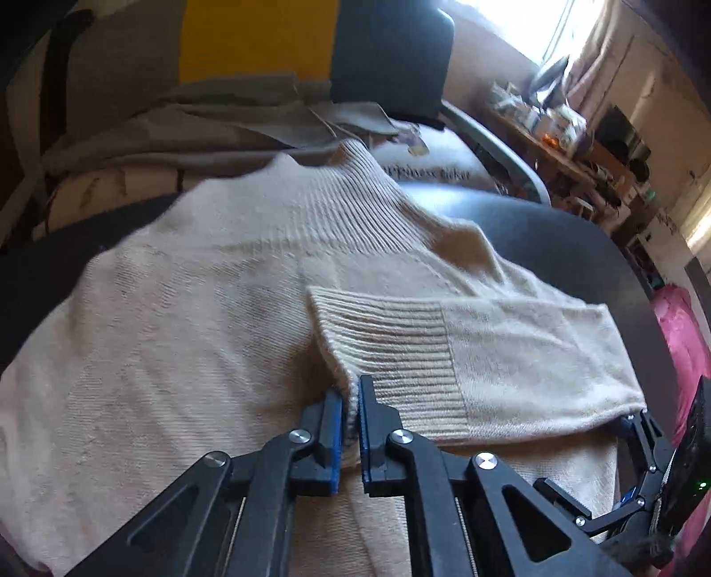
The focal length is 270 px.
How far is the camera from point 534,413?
0.138 m

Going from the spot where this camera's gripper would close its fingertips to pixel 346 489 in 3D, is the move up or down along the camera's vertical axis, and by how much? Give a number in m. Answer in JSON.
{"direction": "down", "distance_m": 0.050}

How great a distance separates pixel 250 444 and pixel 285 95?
0.626 meters

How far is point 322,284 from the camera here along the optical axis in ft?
0.553

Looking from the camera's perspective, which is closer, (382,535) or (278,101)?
(382,535)

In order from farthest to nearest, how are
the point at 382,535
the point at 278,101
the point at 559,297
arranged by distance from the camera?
the point at 278,101
the point at 559,297
the point at 382,535

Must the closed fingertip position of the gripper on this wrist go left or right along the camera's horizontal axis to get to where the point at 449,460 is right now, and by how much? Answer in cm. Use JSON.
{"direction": "right", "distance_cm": 3.0}

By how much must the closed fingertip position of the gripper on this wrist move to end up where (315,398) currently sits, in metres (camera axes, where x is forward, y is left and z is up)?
(0.000, 0.017, -0.010)

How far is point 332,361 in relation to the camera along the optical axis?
0.407 ft

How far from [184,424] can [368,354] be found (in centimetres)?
10.0

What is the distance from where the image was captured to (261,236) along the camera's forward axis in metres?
0.180

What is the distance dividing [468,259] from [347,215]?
0.344 ft

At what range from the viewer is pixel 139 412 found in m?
0.100

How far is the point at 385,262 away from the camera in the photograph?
190mm

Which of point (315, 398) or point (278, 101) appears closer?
point (315, 398)

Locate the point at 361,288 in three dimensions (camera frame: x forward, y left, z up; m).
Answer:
(0.174, -0.007, 0.012)

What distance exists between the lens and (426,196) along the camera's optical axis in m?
0.285

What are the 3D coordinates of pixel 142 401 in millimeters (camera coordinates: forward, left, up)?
(104, 106, -48)

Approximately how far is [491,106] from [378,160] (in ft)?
2.883

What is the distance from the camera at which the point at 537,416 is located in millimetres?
136

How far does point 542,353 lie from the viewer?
0.169 metres

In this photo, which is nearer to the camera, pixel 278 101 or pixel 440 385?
pixel 440 385

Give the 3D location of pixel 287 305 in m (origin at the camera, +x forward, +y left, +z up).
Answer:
(0.155, 0.036, 0.002)

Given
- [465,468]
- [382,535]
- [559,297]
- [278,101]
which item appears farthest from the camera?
[278,101]

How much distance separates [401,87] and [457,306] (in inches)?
28.57

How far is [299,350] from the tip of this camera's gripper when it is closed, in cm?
3.1

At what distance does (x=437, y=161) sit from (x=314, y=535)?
647 mm
